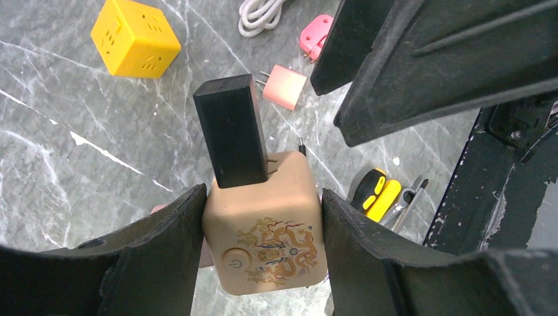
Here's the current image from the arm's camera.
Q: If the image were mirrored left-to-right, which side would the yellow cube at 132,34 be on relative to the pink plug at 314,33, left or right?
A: Right.
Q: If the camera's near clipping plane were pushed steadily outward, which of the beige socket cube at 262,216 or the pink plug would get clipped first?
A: The beige socket cube.
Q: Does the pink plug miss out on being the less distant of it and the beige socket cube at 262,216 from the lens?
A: Yes.
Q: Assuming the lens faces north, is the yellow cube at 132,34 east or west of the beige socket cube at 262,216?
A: West.
